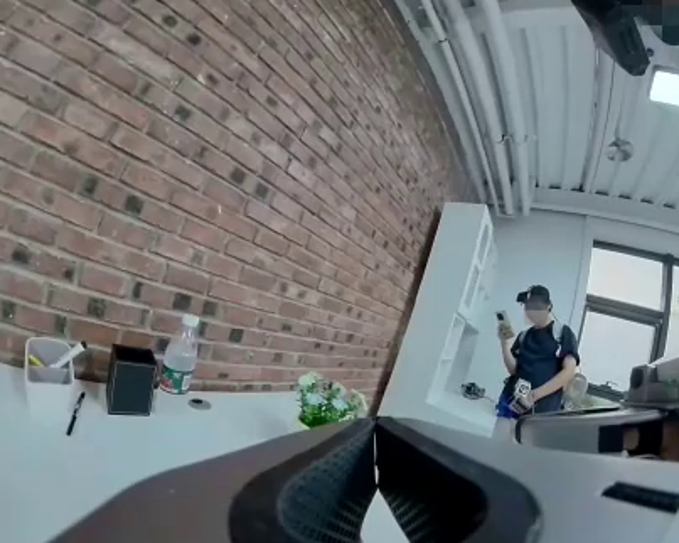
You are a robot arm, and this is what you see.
please estimate depth for the spot at pixel column 430, row 206
A) 9.4 metres
B) 1.4 metres
C) 5.0 metres
D) 2.7 metres
B

I want to know how far the spot at pixel column 518, row 161 is from the camera.
A) 0.8 metres
B) 1.6 metres
B

From the camera's point of view, is the spot at pixel column 226, row 206 or the spot at pixel column 492, row 484 farther away?
A) the spot at pixel column 226, row 206
B) the spot at pixel column 492, row 484
A

Tell me the distance from the camera to the spot at pixel column 577, row 253.
A) 0.5 metres
B) 0.9 metres
C) 1.8 metres
D) 3.6 metres
C

